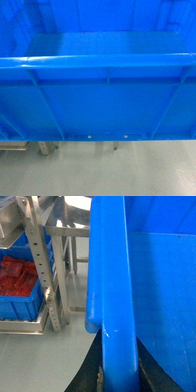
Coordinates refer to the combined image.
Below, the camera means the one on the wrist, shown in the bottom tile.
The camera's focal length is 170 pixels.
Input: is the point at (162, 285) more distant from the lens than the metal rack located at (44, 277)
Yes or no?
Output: no
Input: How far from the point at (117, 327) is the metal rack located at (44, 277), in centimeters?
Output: 76.2 centimeters
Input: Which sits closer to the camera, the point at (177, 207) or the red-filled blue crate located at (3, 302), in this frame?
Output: the point at (177, 207)
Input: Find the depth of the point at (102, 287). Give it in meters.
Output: 0.079 meters
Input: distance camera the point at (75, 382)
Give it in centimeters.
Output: 6.2 centimeters
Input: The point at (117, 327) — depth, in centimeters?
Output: 7.2 centimeters
